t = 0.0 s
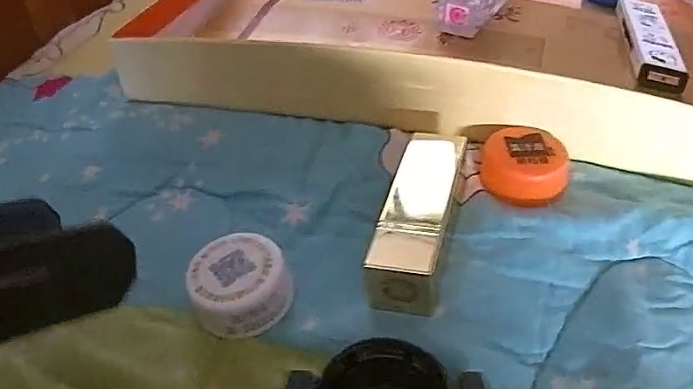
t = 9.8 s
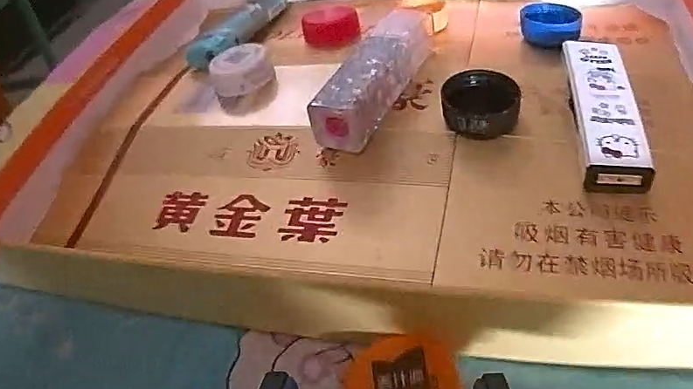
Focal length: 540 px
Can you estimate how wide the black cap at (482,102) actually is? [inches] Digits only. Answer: 1.2
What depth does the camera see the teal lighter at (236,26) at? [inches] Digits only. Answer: 10.6
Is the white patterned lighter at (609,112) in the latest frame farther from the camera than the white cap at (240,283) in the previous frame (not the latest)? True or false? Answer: true
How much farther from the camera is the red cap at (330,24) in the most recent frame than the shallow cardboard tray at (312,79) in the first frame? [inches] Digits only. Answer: 2.4
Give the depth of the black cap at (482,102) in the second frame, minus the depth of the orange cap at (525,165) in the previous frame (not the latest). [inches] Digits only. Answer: 1.0
